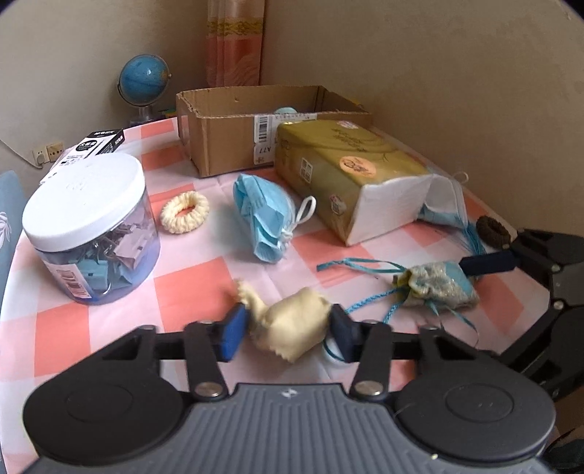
* **measured distance the surface at 343,34 to the surface at 192,278:** 58 cm
* **camera-to-surface at 418,239 distance:** 24 cm
* **camera depth of the surface at 343,34:** 45 cm
* **farther from viewpoint the surface at 95,267 vs the surface at 269,70:** the surface at 269,70
* **estimated depth of the surface at 284,276:** 19 cm
* **depth reading for the surface at 192,278:** 19 cm
* **the surface at 453,370 depth estimate:** 6 cm
* **the surface at 95,267 / the surface at 269,70 distance:** 85 cm
